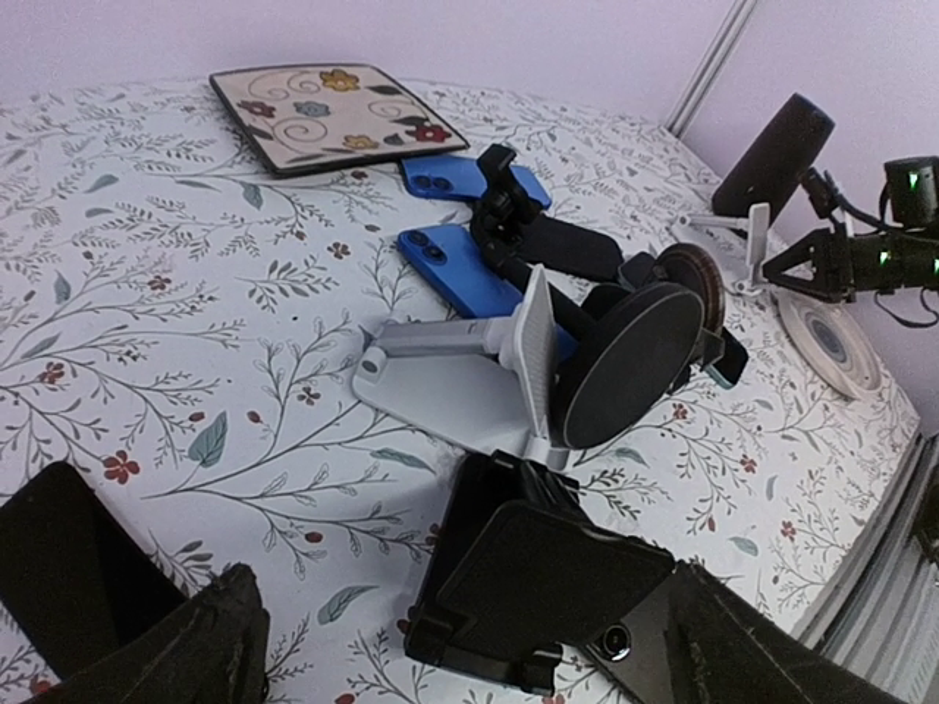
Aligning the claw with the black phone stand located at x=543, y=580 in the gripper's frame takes 2.7 cm right and 5.7 cm down.
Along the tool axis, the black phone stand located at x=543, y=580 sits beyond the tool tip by 4.8 cm.
